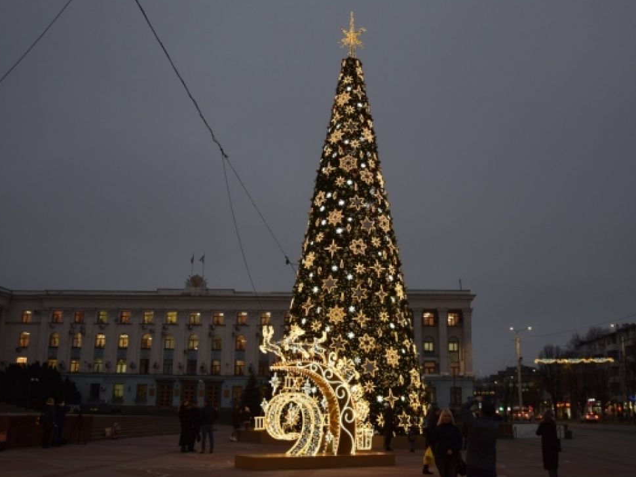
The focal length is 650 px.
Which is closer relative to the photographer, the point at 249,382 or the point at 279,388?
the point at 279,388

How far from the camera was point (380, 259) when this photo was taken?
23.3 meters

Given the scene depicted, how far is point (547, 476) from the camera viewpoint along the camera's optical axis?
50.6ft

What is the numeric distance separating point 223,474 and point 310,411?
2.69m

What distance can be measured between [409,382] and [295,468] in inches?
348

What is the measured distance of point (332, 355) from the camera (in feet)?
56.5

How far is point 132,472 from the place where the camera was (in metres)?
15.1

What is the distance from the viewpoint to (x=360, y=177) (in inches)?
933

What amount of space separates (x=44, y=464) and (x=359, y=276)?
11449 mm

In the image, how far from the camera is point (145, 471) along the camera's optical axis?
15.3m

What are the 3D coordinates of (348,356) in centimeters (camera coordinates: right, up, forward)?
(105, -407, 2250)

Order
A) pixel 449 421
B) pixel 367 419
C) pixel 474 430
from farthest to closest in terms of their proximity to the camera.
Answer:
pixel 367 419
pixel 449 421
pixel 474 430

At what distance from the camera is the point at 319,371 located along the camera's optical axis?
16940mm

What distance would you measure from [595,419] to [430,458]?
225ft

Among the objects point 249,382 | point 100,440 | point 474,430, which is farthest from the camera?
point 249,382

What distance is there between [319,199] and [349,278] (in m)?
3.17

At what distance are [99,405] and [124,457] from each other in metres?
57.5

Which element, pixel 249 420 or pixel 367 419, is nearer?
pixel 367 419

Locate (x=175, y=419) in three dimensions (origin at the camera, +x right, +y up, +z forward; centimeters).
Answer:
(-1033, -1314, 4757)

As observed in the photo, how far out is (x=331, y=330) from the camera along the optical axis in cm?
2282

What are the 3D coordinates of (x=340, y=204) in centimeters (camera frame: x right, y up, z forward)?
(83, 121, 2345)

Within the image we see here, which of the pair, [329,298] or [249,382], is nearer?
[329,298]

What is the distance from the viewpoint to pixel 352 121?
24233 mm
